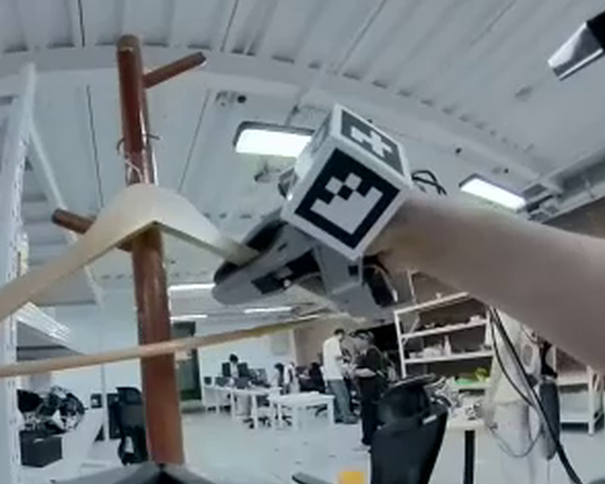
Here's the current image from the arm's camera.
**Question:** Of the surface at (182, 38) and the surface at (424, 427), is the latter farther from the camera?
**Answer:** No

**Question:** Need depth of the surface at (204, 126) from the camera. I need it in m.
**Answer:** Around 2.15 metres.

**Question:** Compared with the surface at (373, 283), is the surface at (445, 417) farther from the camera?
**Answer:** Yes

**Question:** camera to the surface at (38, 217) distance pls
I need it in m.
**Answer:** The camera is 0.77 metres from the surface at (38, 217).

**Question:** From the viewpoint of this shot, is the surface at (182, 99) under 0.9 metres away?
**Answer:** No

